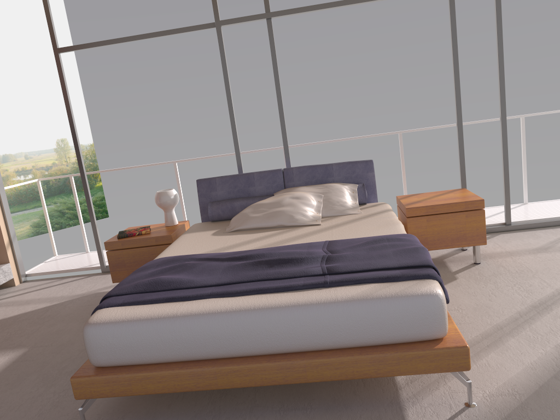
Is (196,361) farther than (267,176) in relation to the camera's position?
No

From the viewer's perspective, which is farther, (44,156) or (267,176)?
(44,156)

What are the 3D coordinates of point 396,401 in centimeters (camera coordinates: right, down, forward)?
(58, 95, 240)

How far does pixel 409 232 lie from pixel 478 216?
0.56 meters

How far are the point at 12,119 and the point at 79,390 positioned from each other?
21.4 metres

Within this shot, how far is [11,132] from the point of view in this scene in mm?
20600

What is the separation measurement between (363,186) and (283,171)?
0.76m

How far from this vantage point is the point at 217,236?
3913 mm

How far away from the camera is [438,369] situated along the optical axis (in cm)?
226

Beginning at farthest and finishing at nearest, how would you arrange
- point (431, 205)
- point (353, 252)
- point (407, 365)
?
1. point (431, 205)
2. point (353, 252)
3. point (407, 365)

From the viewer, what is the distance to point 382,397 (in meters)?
2.44

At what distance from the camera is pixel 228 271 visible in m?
2.86

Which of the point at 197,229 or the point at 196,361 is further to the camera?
the point at 197,229

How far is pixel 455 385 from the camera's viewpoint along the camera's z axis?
246 cm

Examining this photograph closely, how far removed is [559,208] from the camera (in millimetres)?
5171

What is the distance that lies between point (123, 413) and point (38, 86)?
22.0m

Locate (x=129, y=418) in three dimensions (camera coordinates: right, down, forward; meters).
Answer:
(-0.80, 1.11, 2.57)

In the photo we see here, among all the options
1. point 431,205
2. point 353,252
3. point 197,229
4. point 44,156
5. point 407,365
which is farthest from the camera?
point 44,156

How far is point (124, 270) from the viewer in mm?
4349

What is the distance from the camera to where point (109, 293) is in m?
2.79

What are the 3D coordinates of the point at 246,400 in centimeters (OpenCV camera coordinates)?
(-18, 102, 259)

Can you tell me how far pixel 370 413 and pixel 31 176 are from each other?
2217 centimetres

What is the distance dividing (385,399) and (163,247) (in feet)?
8.16
